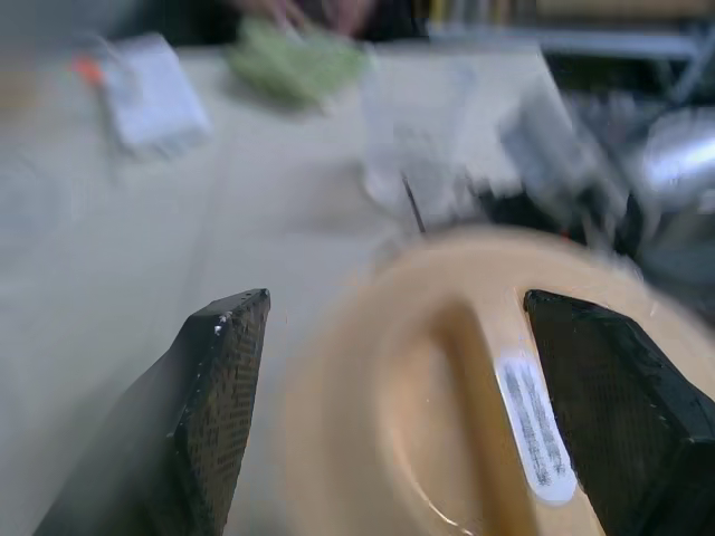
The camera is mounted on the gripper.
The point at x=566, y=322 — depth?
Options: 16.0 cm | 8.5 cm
8.5 cm
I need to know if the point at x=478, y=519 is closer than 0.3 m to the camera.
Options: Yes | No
Yes
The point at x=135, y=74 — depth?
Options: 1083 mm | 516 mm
516 mm
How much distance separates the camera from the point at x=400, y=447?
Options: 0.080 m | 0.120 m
0.120 m
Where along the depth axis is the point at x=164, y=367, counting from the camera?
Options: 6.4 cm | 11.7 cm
6.4 cm
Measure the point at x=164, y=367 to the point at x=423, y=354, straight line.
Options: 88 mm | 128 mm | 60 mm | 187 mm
88 mm
